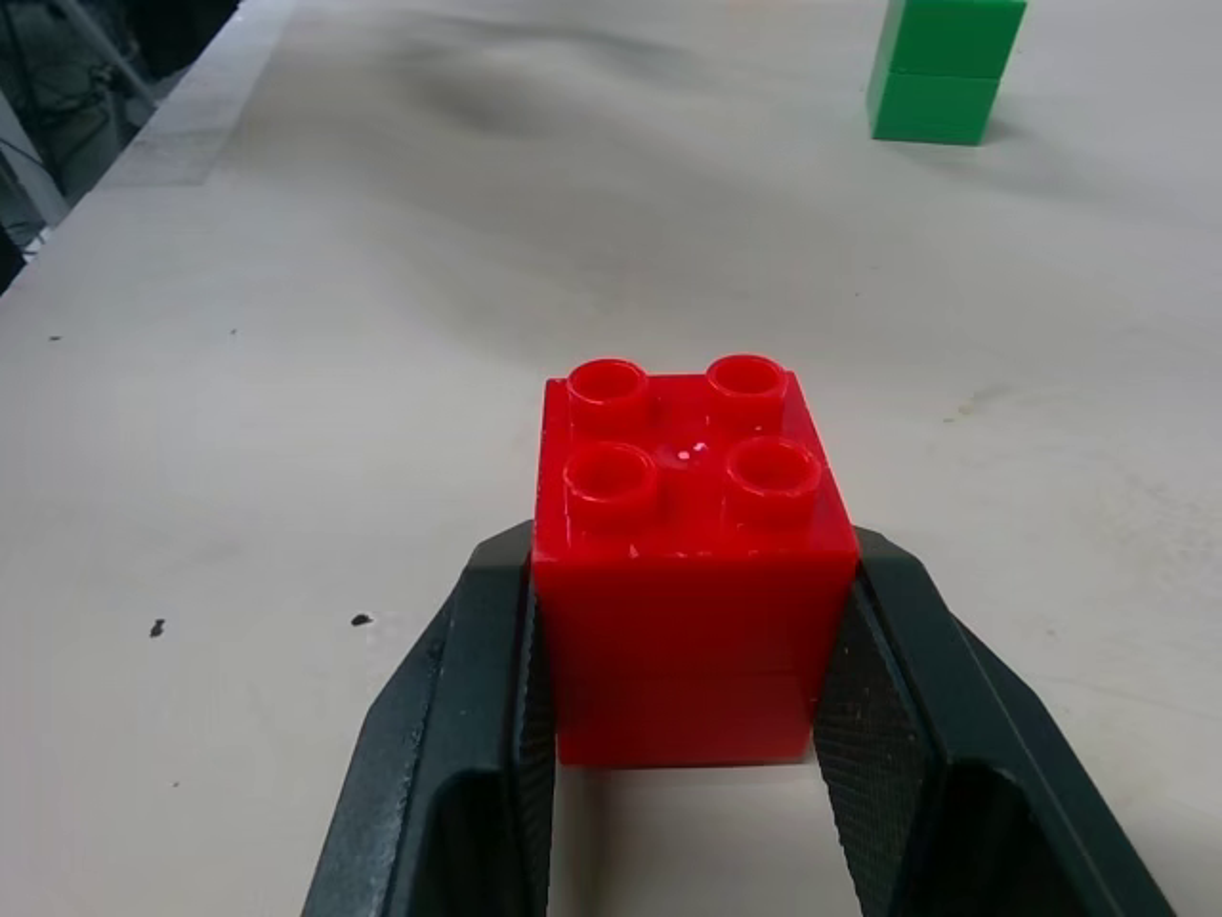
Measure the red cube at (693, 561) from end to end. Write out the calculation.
Real span ≈ 4.6 cm
Edges: (688, 374), (700, 762)
Span in the image = √((700 − 688)² + (762 − 374)²) = 388 px
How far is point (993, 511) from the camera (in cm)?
11.8
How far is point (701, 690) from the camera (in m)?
0.080
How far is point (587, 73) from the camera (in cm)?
24.7
